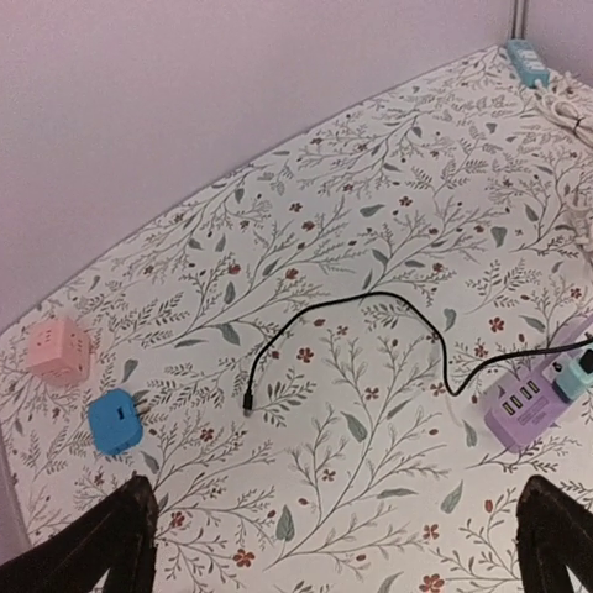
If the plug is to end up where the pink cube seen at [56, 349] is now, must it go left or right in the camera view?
left
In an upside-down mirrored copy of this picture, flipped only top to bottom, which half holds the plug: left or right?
right
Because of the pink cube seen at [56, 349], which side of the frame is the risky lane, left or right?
left
